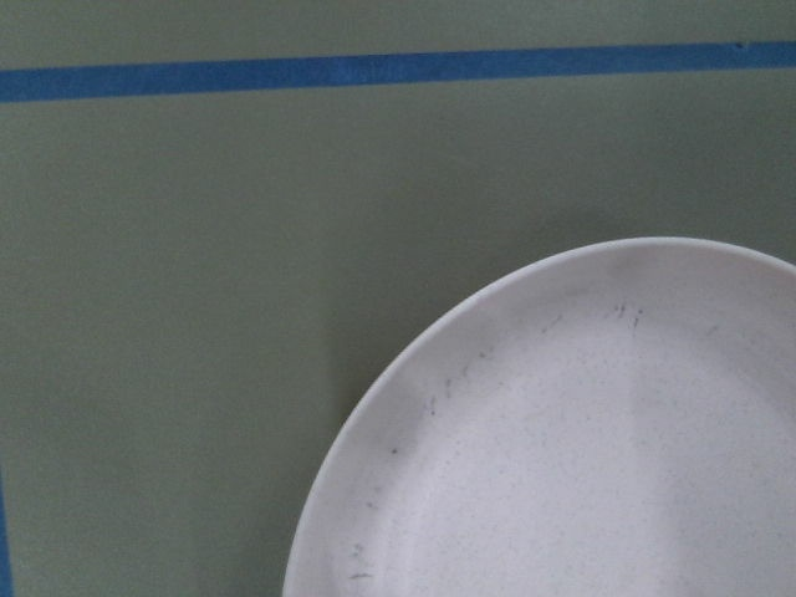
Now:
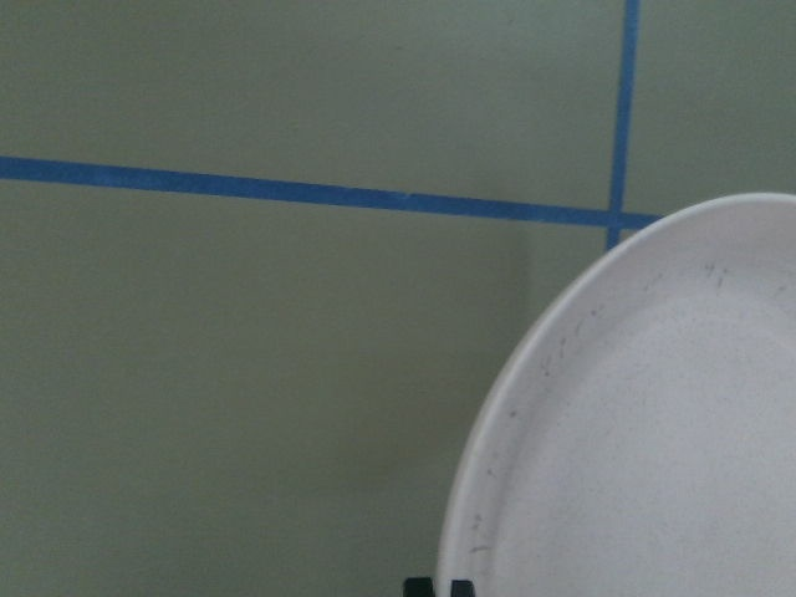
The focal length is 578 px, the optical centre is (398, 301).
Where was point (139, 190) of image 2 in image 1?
[393, 82]
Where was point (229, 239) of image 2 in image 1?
[522, 136]
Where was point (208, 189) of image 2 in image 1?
[483, 67]
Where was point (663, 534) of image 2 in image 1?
out of view
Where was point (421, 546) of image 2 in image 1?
out of view
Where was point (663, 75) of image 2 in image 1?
out of view
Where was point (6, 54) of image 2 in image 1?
out of view
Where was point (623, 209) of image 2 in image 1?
out of view
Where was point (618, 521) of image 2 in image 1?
out of view
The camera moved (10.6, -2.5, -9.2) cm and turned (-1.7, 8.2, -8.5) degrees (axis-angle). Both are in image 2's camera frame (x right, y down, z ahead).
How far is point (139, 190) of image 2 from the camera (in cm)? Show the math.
Same point in image 1: (393, 82)
Lens distortion: small
Without the rotation = (393, 82) rotated by (1.7, -8.2, 8.5) degrees = (344, 56)
Disparity in x = 344 - 139 = 205 px
Pixels from centre = 344 - 398 = -54 px
Depth = (focal length · move right - pixels from centre · move ahead) / disparity = (578 · 10.6 - (-54) · (-9.2)) / 205 = (6126.8 - 496.8) / 205 = 5630 / 205 = 27.5 cm
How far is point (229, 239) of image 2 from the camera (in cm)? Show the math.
Same point in image 1: (522, 136)
Lens distortion: small
Without the rotation = (522, 136) rotated by (1.7, -8.2, 8.5) degrees = (462, 135)
Disparity in x = 462 - 229 = 233 px
Pixels from centre = 462 - 398 = 64 px
Depth = (focal length · move right - pixels from centre · move ahead) / disparity = (578 · 10.6 - 64 · (-9.2)) / 233 = (6126.8 - (-588.8)) / 233 = 6715.6 / 233 = 28.8 cm
